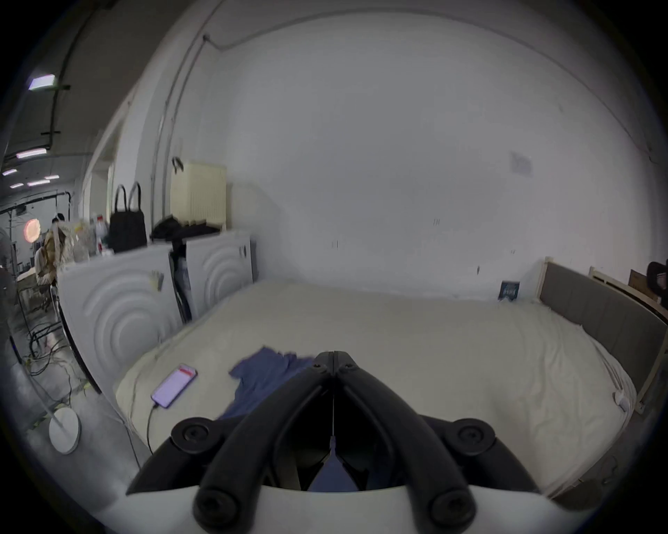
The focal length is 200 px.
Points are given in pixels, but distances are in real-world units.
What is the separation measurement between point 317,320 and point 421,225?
0.852 meters

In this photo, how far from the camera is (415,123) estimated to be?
990mm

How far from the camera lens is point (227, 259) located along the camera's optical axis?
109.8 centimetres

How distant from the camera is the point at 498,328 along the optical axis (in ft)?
2.275

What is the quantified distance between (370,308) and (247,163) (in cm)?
141.3

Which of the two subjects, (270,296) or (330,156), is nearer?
(270,296)

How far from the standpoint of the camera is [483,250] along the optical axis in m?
1.062

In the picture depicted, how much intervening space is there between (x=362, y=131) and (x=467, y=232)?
0.944 meters

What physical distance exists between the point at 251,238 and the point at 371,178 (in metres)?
1.005

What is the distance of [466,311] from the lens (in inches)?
35.01

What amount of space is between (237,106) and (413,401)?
2.252 metres

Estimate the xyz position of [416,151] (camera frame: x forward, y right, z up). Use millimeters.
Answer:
(1039, 519, 735)

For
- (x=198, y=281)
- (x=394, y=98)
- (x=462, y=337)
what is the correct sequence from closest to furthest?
(x=462, y=337)
(x=198, y=281)
(x=394, y=98)

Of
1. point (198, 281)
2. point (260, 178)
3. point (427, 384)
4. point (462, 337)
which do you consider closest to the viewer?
point (427, 384)

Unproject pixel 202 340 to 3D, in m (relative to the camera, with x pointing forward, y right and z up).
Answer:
(0.592, -0.487, -0.267)

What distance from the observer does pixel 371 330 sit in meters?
0.748

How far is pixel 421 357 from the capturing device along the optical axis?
57.6 cm

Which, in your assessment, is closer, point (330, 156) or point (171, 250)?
point (171, 250)

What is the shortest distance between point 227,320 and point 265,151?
4.078 feet

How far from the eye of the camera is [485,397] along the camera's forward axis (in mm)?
365

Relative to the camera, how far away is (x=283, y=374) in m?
0.474

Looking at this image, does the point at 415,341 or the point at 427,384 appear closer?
the point at 427,384

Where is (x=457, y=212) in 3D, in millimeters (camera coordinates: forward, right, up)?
(1062, 775, 346)
